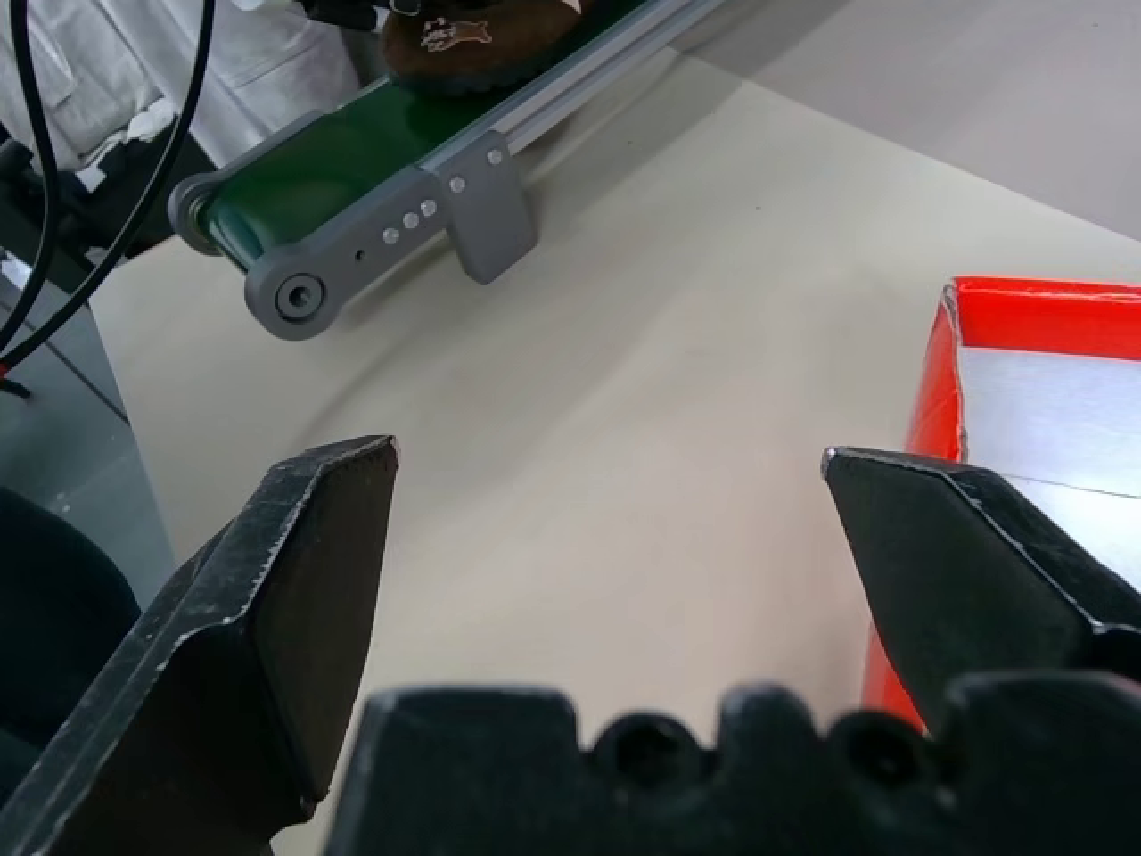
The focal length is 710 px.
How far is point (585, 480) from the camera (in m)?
0.243
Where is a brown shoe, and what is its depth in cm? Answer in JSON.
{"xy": [460, 45], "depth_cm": 30.3}
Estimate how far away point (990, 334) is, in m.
0.175
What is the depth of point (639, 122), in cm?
35.8
